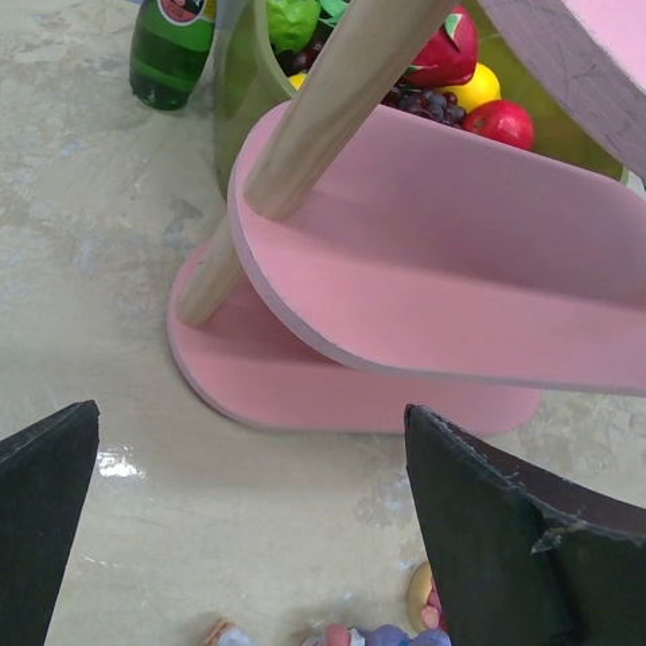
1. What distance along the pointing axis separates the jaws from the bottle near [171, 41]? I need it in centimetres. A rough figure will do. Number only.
40
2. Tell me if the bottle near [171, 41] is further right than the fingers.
No.
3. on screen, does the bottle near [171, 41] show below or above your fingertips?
Above.
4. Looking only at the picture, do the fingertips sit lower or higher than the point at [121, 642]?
Higher.
